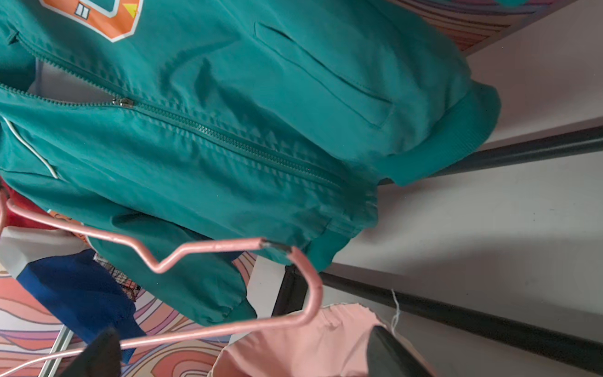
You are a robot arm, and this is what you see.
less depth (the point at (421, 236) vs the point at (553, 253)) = the point at (553, 253)
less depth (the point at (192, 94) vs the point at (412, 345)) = the point at (192, 94)
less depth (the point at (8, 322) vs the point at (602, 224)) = the point at (602, 224)
